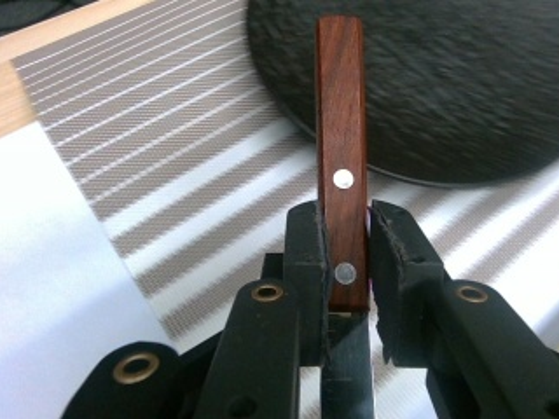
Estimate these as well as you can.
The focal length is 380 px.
(1) Tell me the distance from the viewpoint to the black plate at (430,79). Use inches. Tell me briefly. Write none for anything that's not in the picture.
Solution: Its depth is about 8.4 inches.
(2) Give the pixel coordinates of the knife. Write none for anything that's not in the picture.
Solution: (341,157)
